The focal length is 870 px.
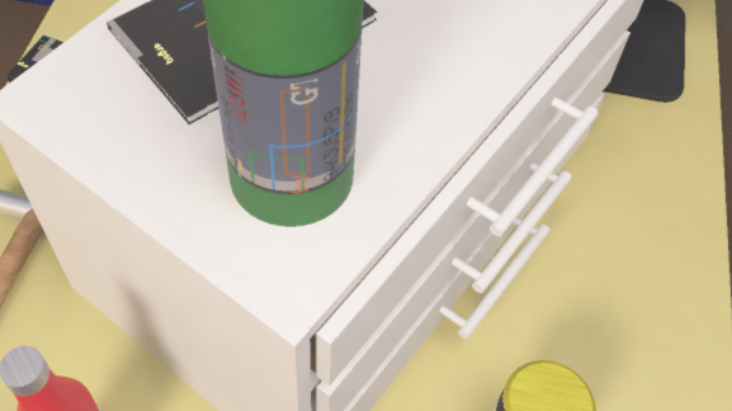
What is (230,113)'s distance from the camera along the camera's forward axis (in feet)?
1.667

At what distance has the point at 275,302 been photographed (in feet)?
1.830

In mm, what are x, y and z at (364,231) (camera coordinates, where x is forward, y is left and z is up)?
(590, 1, -17)

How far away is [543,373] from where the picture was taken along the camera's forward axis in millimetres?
734

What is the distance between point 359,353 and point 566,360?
285mm

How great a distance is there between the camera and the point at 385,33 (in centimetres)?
69.1

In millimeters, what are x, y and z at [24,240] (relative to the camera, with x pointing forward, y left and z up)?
(876, 351, -36)

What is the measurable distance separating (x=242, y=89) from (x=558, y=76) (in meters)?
0.313

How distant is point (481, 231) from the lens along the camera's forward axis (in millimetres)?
779

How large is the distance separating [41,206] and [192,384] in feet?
0.727

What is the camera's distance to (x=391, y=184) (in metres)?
0.612

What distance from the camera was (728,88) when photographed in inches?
89.66

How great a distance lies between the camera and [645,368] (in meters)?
0.860

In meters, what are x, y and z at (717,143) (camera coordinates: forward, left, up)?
(1.014, -0.398, 0.071)

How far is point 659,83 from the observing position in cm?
104.7
